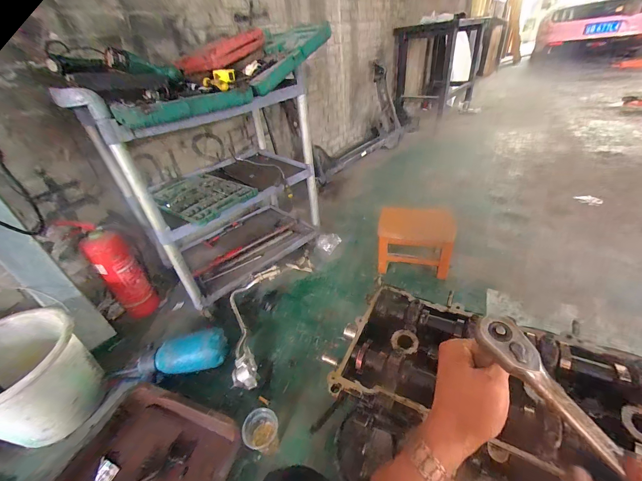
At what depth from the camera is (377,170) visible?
2154 millimetres

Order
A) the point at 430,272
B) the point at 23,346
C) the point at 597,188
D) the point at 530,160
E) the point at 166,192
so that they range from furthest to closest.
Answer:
the point at 530,160 → the point at 597,188 → the point at 430,272 → the point at 166,192 → the point at 23,346

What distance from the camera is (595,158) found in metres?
1.855

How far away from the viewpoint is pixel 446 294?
1.110 metres

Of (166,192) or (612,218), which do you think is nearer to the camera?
(166,192)

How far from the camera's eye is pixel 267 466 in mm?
747

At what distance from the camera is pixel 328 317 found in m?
1.135

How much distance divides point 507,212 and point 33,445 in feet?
7.129

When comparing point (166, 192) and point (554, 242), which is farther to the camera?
point (554, 242)

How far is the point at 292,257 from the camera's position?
131.8 cm

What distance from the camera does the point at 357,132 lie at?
251.0cm

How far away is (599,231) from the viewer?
1312mm

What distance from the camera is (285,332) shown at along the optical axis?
3.502 ft

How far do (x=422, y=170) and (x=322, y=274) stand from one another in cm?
150.7

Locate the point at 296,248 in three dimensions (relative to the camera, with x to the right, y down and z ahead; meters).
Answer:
(-0.118, 0.040, 1.355)

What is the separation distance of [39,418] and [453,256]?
1.520 meters

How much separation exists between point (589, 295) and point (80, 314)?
1876 mm

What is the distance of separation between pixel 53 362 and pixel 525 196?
7.481ft

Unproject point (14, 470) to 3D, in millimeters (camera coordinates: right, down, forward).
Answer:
(-794, 596, 716)

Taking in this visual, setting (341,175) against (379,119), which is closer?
(341,175)

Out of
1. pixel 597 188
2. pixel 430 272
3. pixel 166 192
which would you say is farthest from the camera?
pixel 597 188

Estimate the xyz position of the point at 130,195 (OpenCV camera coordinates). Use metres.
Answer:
(-0.787, -0.185, 1.140)

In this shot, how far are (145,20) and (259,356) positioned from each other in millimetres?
1408
